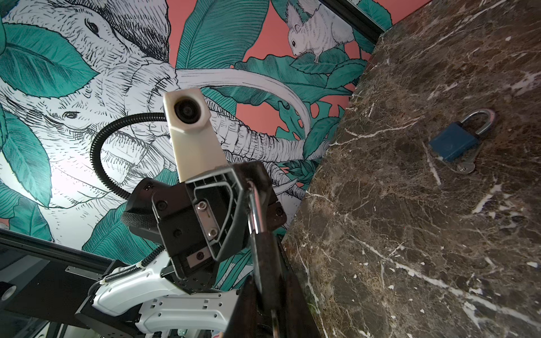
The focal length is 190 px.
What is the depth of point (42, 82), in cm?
49.8
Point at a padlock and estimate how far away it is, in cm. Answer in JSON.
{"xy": [453, 141], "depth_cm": 26.7}
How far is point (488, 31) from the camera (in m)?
0.30
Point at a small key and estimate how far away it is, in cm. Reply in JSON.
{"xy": [465, 167], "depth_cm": 25.4}
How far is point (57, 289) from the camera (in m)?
0.62
